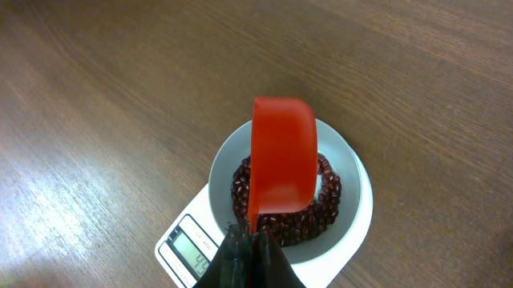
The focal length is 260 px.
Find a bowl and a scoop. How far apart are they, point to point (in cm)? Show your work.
Bowl: pixel (333, 147), depth ≈ 21.7 cm
Scoop: pixel (284, 129), depth ≈ 10.8 cm
Gap across the image ≈ 5.5 cm
Depth gap = 21.7 − 10.8 = 10.9 cm
Total distance = √(gap across the image² + depth gap²) = √(5.5² + 10.9²) = 12.2 cm
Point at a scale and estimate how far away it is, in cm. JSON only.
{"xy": [189, 242], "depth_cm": 27.2}
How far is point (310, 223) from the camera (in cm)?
22.3
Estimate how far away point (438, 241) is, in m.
0.238
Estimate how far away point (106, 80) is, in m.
0.403
